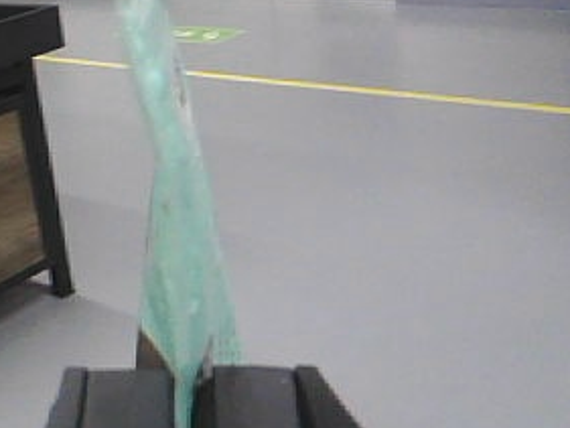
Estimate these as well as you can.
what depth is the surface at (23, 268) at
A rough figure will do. About 232 cm.
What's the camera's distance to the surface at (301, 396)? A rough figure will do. About 11 cm.
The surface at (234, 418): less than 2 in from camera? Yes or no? No.
